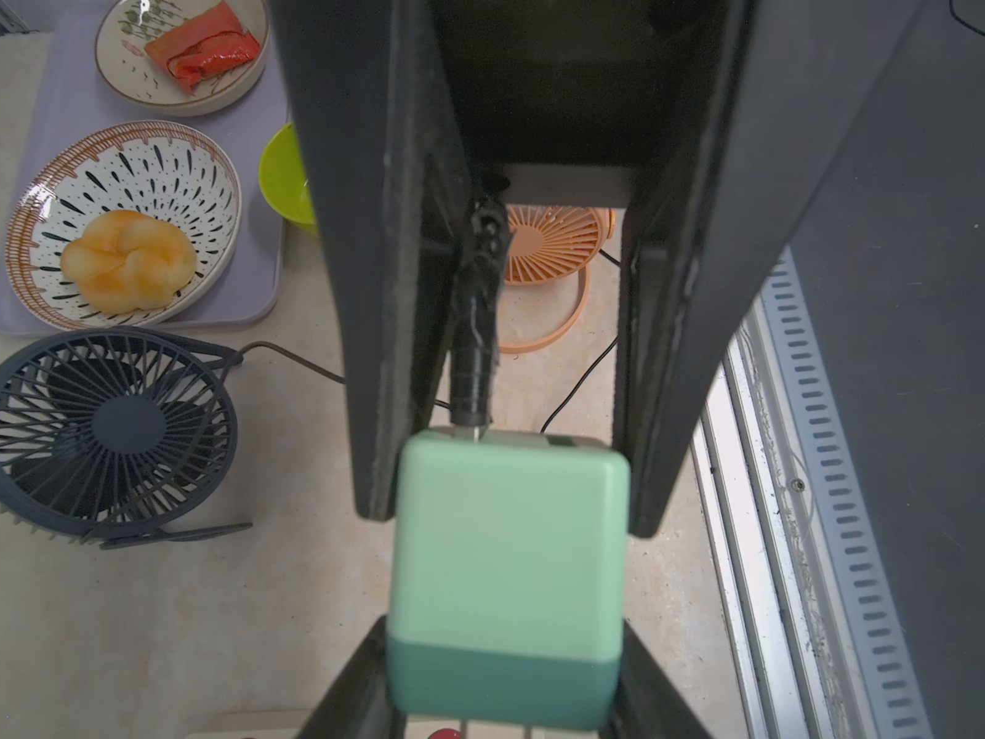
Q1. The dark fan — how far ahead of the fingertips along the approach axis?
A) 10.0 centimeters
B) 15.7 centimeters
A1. B

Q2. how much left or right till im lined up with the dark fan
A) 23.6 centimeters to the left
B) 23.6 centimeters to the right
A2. A

